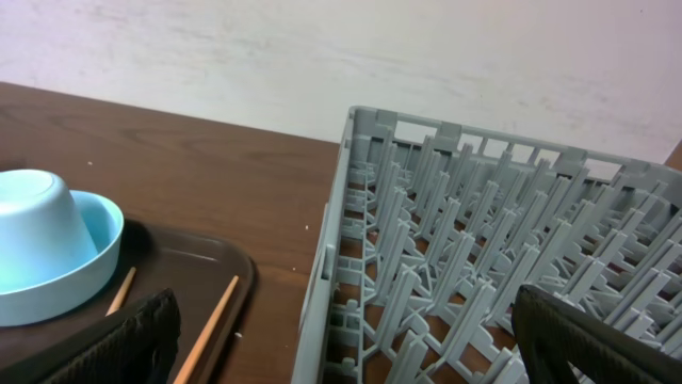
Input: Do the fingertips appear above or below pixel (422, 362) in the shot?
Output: Above.
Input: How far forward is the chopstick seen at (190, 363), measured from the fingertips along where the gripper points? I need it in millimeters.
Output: 92mm.
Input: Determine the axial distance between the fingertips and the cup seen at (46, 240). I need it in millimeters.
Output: 125mm.
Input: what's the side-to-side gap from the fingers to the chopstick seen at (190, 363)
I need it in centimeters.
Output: Left 10.2cm.
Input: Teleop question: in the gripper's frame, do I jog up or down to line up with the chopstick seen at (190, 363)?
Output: Down.
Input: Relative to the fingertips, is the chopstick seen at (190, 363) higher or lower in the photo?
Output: Lower.
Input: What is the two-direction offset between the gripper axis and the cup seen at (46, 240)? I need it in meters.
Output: Left 0.200m and down 0.057m.
